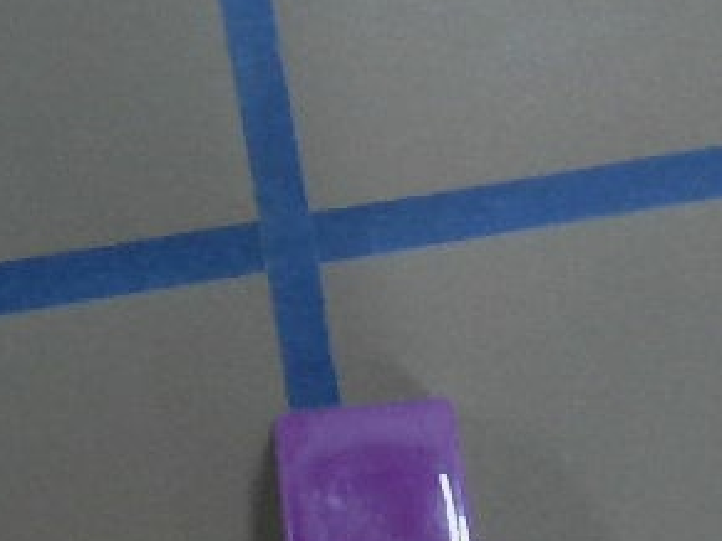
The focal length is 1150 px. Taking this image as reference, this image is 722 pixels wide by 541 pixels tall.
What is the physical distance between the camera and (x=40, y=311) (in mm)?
217

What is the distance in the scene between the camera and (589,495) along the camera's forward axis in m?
0.219

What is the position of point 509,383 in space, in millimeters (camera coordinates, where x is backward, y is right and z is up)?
(-220, 28, -22)

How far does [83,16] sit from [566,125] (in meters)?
0.096

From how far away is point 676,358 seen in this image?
22.2 centimetres

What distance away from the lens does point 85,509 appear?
0.213 meters

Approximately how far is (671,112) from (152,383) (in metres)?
0.113

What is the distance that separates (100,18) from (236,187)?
0.042m

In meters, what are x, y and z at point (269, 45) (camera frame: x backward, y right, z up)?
(-0.225, -0.018, 0.044)

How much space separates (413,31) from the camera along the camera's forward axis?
22.7cm

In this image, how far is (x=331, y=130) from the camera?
224 millimetres

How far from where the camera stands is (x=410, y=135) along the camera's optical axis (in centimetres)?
22.4

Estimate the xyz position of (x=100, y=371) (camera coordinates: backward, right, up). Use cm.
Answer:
(-21.6, -5.0, -1.9)

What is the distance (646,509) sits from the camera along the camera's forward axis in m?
0.219

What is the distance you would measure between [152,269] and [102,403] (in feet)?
0.090

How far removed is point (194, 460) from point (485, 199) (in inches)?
2.95

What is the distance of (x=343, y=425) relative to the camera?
0.198 meters

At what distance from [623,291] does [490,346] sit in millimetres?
28
